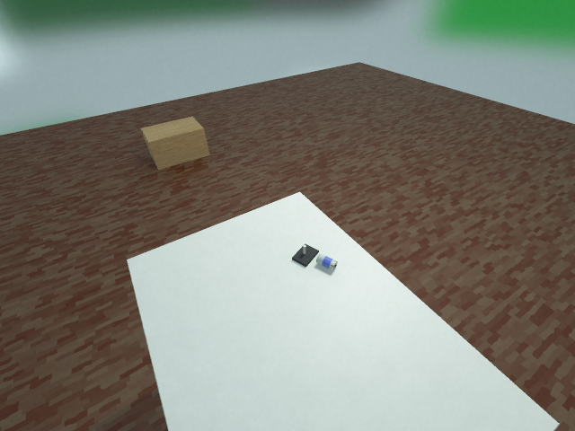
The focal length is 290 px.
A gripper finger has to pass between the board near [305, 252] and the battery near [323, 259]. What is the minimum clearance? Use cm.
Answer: 1.9 centimetres.
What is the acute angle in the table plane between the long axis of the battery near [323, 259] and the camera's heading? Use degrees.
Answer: 55 deg.
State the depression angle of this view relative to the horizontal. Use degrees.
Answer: 41 deg.
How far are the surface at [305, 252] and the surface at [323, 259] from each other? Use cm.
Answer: 7.3 centimetres.
